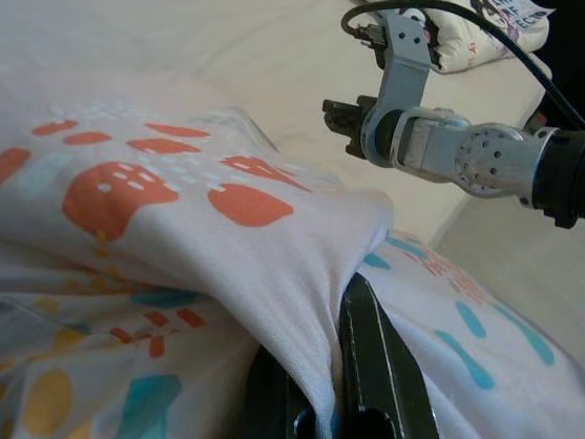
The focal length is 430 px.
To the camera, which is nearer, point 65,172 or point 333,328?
point 333,328

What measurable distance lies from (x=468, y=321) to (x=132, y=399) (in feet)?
0.345

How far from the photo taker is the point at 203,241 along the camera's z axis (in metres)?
0.083

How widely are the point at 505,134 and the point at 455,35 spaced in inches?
36.51

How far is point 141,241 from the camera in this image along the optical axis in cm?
9.1

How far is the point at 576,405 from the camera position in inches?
5.64

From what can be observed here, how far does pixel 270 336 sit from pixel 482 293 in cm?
14.8

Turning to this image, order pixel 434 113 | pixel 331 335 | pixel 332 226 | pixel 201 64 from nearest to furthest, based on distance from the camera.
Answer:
pixel 331 335 < pixel 332 226 < pixel 434 113 < pixel 201 64

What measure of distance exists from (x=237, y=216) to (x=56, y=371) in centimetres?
6.5

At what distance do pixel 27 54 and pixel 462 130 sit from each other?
0.600 metres

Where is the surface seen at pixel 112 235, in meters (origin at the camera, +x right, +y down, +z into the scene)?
(-0.042, 0.004, 0.099)

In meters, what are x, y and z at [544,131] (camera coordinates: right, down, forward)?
(0.162, -0.057, 0.273)

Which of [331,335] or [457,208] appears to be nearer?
[331,335]

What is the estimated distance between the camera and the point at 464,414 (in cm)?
10.7

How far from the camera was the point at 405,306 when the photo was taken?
0.122m

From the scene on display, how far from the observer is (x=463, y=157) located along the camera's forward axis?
305mm

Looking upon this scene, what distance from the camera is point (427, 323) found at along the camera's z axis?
12.1 centimetres

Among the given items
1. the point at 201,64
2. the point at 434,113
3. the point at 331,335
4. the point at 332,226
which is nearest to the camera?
the point at 331,335

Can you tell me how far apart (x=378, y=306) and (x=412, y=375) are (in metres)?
0.014

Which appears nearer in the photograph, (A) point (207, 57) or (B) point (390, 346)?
(B) point (390, 346)

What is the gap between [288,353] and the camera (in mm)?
71

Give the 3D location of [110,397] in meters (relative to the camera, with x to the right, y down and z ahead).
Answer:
(-0.039, 0.038, 0.091)

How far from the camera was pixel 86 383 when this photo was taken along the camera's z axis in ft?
0.323
